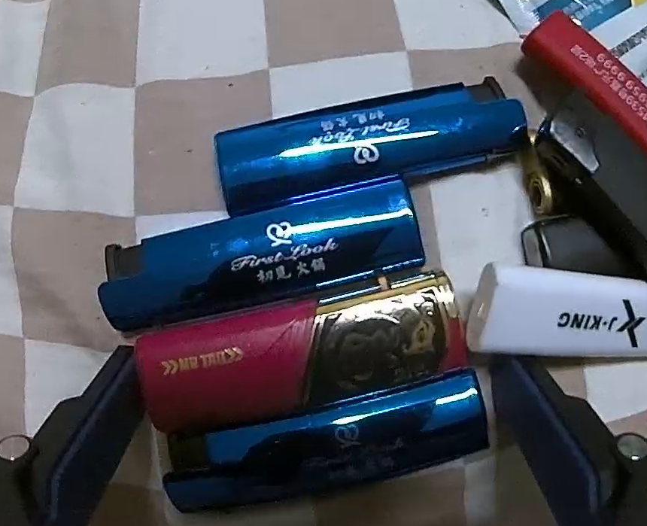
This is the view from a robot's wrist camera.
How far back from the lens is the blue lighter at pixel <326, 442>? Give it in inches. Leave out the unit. 3.4
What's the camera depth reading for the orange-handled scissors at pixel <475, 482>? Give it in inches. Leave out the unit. not in view
